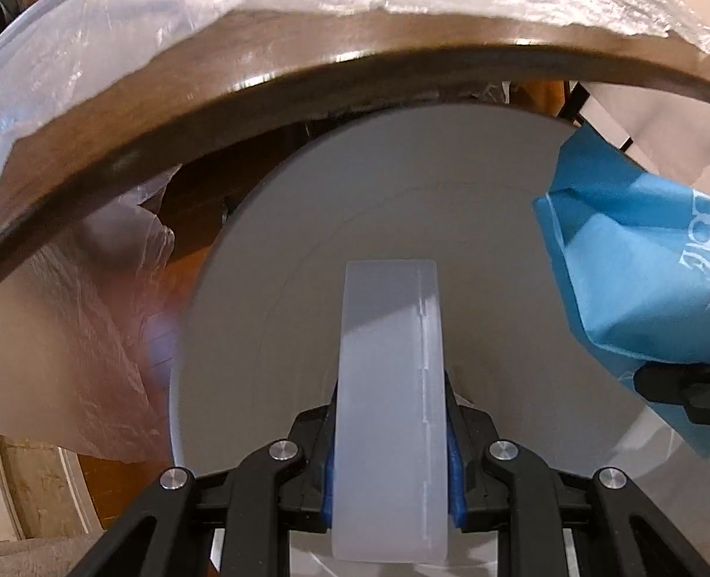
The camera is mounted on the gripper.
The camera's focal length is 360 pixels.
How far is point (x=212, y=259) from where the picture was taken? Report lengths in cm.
12.7
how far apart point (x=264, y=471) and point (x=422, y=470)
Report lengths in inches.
1.3
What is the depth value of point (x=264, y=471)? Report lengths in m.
0.068
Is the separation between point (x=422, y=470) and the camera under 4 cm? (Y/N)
N
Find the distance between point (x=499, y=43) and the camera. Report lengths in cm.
6.7
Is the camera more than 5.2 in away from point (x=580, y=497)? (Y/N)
N
